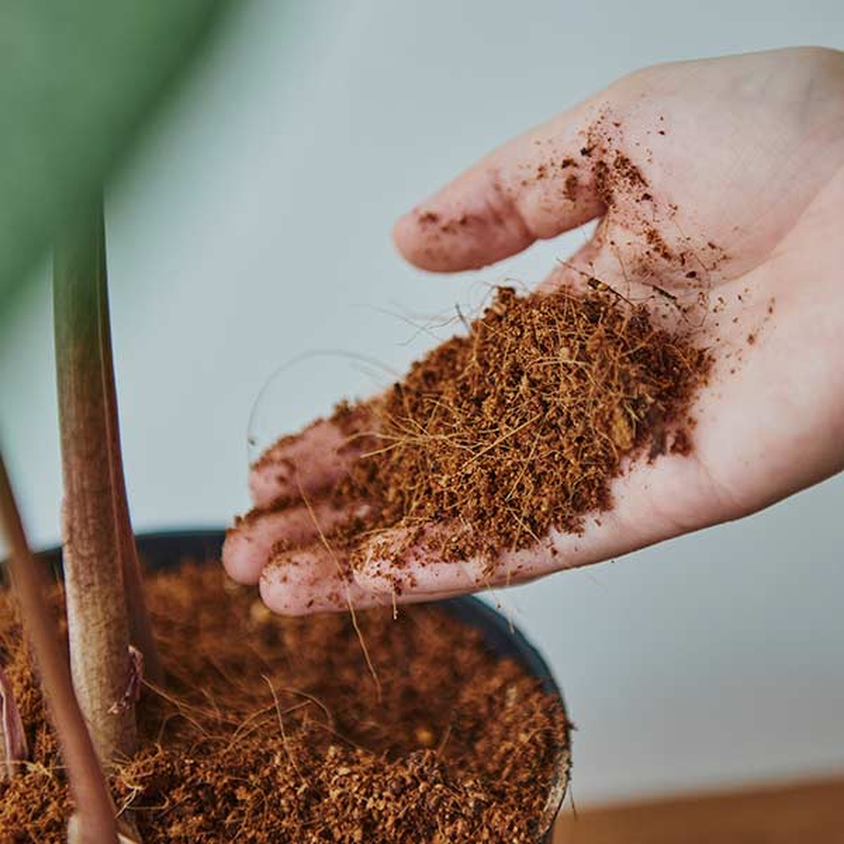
1. does the plant pot sit further than 0.31 metres away from the lens
(yes/no)
Yes.
2. If you measured from the camera, would the thick stalk at 92,494 or the spot at pixel 269,23 be closer?
spot at pixel 269,23
3. How far from the camera would you say the clump of coco coir at 519,421 is? Report lengths in metres. Digits only.
0.420
